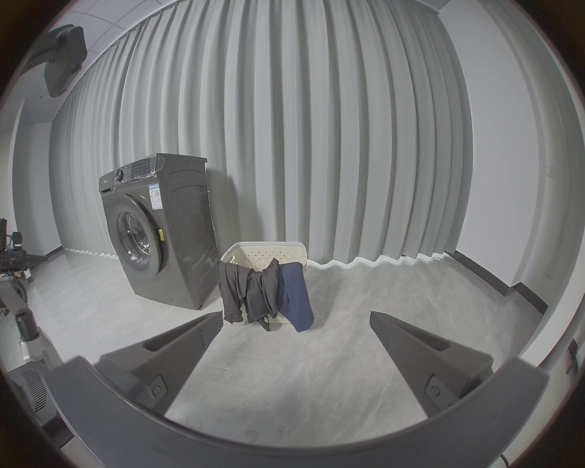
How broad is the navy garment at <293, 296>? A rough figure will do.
About 12 cm.

